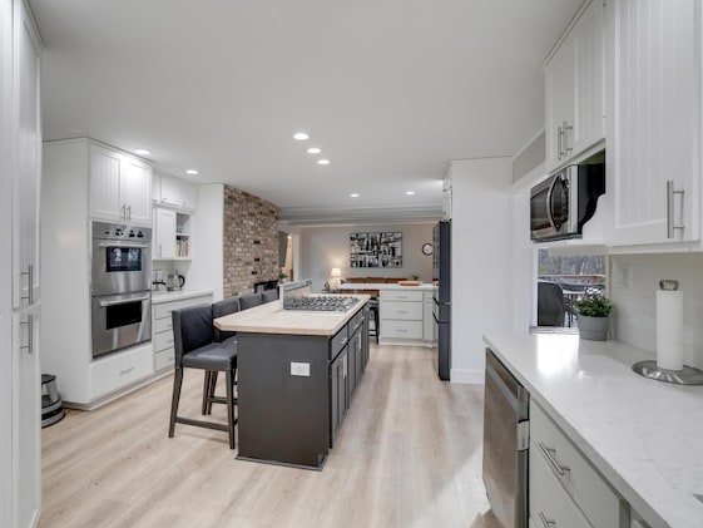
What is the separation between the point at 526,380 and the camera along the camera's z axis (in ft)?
4.32

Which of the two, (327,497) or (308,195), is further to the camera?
(308,195)

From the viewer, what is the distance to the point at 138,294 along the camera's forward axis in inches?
144

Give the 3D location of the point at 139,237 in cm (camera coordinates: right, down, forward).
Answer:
(-223, -28, 372)

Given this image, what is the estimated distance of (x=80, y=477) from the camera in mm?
2135

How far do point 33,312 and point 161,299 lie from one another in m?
2.56

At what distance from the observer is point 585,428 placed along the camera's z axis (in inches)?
37.2

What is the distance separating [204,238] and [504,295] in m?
3.84

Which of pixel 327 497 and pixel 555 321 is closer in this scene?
pixel 327 497

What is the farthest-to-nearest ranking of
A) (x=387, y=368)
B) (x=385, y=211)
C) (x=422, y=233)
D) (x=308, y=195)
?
1. (x=422, y=233)
2. (x=385, y=211)
3. (x=308, y=195)
4. (x=387, y=368)

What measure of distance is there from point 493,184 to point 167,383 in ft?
13.6

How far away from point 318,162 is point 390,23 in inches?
95.1

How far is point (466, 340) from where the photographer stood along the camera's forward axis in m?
4.03

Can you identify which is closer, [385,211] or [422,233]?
[385,211]

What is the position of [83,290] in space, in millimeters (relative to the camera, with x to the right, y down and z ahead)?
(-2386, 233, 3121)

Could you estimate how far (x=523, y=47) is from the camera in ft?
6.33

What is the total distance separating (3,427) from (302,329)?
138 cm

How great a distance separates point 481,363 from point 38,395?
3.75 meters

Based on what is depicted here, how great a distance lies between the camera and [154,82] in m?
2.18

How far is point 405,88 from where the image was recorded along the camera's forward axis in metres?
2.34

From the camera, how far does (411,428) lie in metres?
2.90

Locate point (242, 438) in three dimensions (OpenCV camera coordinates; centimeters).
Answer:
(-73, 116, 239)

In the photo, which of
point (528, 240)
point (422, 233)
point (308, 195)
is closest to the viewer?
point (528, 240)
